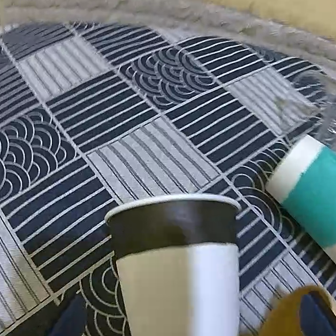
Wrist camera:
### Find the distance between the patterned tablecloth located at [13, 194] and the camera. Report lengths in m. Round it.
Its depth is about 0.20m.

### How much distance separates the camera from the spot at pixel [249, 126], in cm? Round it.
It's about 25cm away.

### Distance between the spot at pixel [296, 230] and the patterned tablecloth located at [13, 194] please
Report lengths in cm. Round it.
Just about 22cm.

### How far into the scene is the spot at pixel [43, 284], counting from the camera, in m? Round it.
Estimated at 0.17m.

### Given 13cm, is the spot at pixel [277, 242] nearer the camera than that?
no

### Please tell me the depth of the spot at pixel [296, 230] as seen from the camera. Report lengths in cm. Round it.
21cm, roughly.

